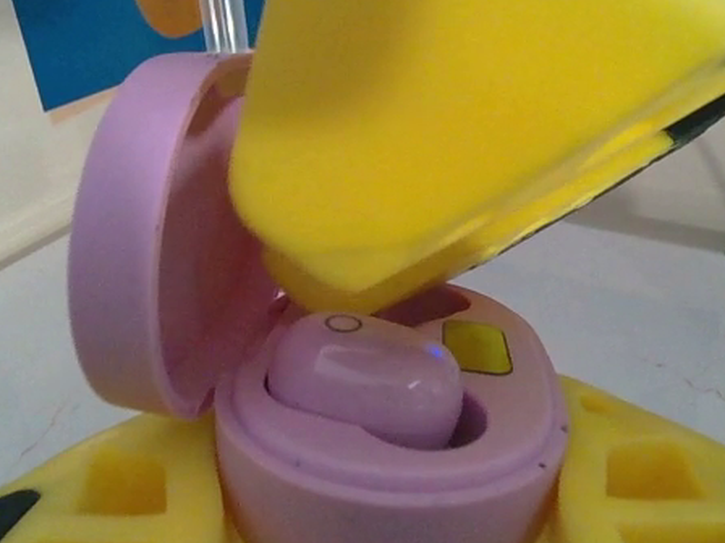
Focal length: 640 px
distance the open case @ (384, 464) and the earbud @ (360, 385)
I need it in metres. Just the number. 0.009
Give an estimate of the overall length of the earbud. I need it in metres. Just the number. 0.020
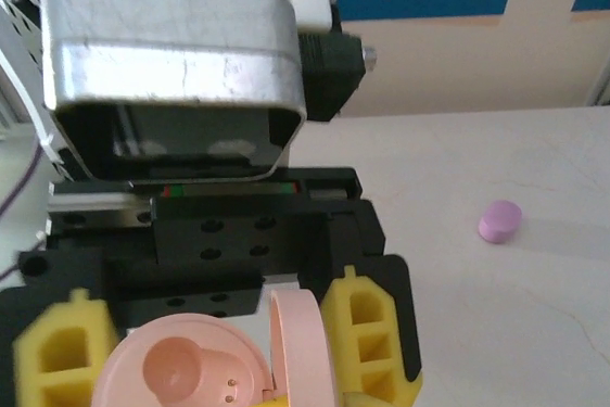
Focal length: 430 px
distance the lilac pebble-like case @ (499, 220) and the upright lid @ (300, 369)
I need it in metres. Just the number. 0.482
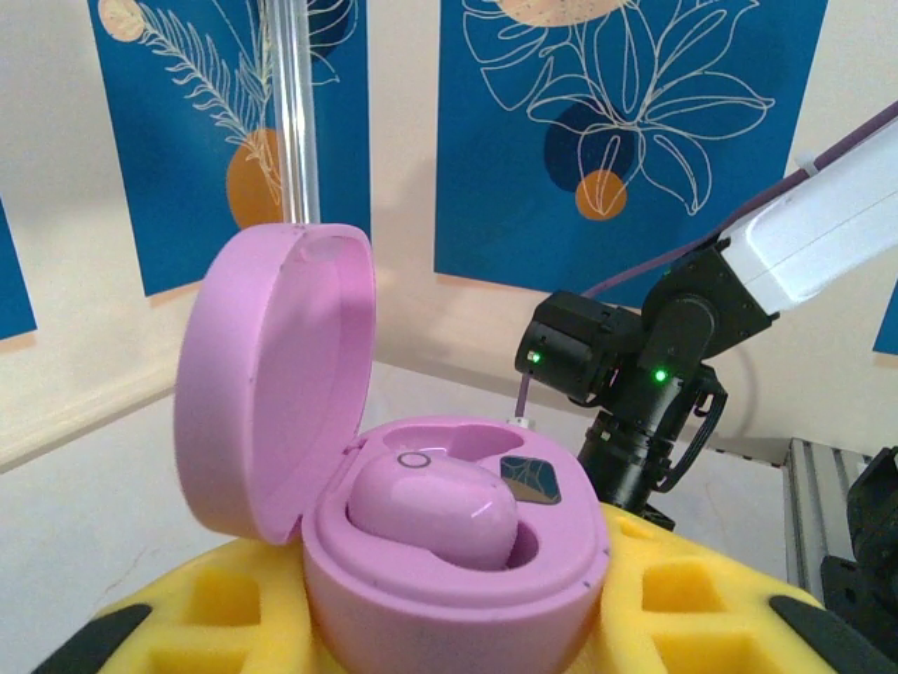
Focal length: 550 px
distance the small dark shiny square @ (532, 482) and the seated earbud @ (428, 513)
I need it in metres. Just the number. 0.022
